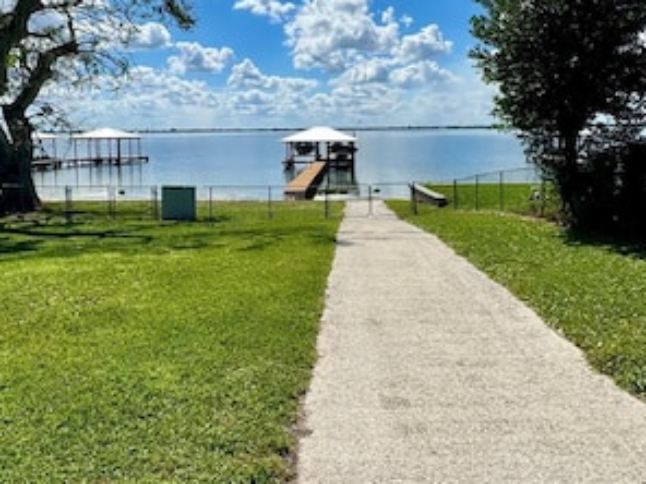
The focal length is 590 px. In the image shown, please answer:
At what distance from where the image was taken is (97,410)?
4040 mm

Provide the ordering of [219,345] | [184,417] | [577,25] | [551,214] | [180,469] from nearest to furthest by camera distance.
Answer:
1. [180,469]
2. [184,417]
3. [219,345]
4. [577,25]
5. [551,214]

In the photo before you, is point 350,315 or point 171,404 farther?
point 350,315

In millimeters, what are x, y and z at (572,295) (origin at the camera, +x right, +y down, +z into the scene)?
(2871, 570, 6868)

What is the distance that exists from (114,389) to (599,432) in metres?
3.22

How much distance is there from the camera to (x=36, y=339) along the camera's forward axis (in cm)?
567

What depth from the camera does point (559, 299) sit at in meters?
6.73

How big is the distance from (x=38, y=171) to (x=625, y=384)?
47.8m

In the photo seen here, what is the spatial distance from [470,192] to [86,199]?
14986mm

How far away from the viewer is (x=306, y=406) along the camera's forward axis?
13.8ft

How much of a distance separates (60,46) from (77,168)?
1535 inches

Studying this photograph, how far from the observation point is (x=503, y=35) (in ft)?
37.2

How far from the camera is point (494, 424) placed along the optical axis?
388cm

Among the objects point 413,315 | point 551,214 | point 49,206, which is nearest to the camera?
point 413,315

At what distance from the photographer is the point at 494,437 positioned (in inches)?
146

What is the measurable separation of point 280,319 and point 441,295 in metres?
2.21

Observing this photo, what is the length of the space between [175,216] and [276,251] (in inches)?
289

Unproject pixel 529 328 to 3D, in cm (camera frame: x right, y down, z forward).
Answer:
(202, 80, 589)

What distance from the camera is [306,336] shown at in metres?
5.71

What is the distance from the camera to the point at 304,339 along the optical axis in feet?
18.5

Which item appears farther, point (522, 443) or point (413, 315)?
point (413, 315)

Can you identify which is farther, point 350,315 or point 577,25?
point 577,25

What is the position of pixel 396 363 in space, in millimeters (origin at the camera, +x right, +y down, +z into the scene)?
(613, 968, 5072)
